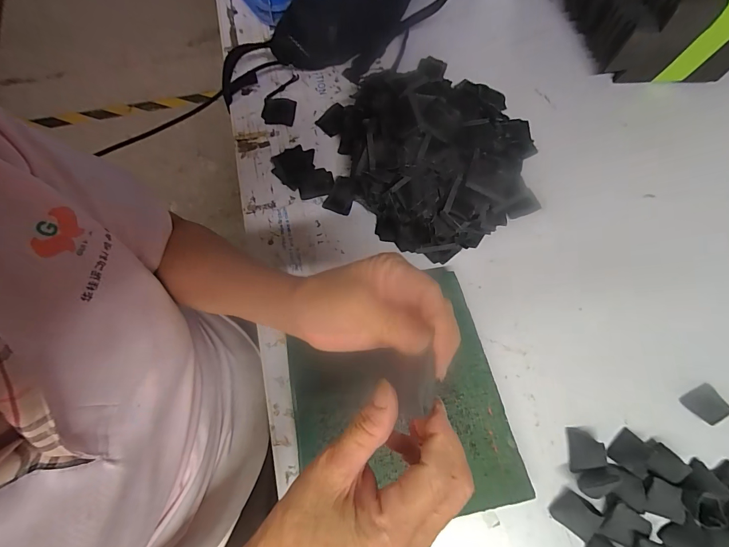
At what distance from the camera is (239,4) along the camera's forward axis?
657mm

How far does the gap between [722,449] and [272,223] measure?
631 millimetres

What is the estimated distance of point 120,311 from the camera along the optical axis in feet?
0.80

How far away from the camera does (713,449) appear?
406 mm

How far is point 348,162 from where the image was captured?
0.53 m

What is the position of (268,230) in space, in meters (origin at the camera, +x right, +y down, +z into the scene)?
(-0.138, -0.063, 0.500)

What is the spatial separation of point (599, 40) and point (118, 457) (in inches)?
33.38

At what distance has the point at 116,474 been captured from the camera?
0.747 ft

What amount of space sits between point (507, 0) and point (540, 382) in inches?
28.83

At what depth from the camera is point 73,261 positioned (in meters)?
0.21

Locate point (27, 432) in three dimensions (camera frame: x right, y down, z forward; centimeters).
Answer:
(-17.1, 8.0, 17.9)

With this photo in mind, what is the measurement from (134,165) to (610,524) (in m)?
1.92

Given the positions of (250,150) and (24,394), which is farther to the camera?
(250,150)

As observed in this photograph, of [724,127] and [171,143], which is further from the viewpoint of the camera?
[171,143]

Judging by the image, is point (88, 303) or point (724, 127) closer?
point (88, 303)

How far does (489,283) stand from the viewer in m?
0.47

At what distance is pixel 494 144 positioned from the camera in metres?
0.45

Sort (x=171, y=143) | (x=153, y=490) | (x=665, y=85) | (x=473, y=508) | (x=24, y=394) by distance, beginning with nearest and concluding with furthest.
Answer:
(x=24, y=394), (x=153, y=490), (x=473, y=508), (x=665, y=85), (x=171, y=143)

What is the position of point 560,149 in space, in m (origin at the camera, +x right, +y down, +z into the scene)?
(0.318, -0.202, 0.553)

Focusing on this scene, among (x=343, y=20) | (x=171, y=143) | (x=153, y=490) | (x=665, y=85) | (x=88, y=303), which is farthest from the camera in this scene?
(x=171, y=143)

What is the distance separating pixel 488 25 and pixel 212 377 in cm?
75.9

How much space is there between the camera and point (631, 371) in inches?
17.20

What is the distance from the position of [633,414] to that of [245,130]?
2.212ft
